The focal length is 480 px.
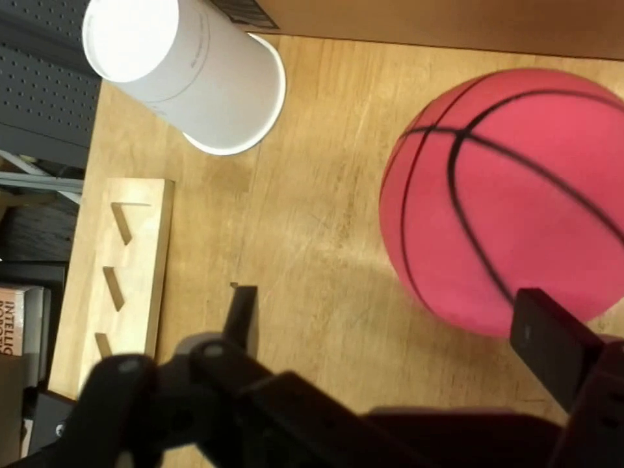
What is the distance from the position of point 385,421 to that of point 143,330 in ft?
0.898

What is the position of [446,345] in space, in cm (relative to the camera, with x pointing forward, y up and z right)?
(28.6, -6.6, 7.9)

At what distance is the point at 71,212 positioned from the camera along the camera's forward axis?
4.909 ft

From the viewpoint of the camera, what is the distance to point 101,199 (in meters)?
0.371

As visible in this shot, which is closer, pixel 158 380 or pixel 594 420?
pixel 594 420

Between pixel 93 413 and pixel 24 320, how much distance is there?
0.882 m

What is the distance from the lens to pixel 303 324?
12.35 inches

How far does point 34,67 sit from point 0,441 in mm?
693

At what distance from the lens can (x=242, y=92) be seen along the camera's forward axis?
11.44 inches

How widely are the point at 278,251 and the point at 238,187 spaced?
0.180ft

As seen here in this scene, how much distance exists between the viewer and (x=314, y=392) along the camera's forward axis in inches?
3.64

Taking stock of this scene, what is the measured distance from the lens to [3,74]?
87.2cm

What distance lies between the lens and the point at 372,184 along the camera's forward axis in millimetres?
305

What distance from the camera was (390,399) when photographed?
0.962 feet

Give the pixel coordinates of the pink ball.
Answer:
(522, 194)

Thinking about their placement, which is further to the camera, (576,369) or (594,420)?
(576,369)

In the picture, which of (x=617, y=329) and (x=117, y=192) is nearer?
(x=617, y=329)

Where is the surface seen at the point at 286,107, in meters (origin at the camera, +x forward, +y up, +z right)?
(0.327, 0.087, -0.017)
